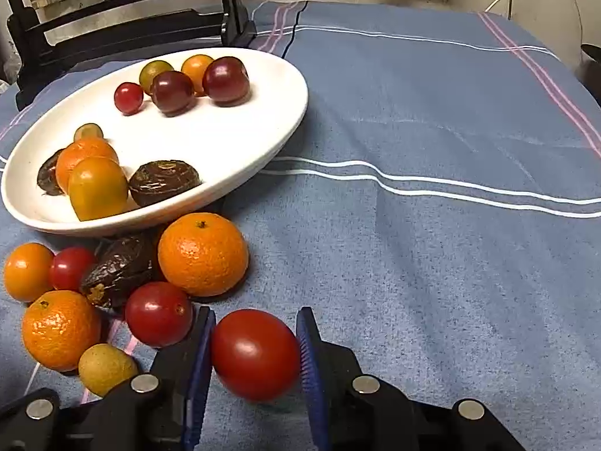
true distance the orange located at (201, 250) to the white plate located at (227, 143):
5 inches
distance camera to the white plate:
10 inches
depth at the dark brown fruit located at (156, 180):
8 inches
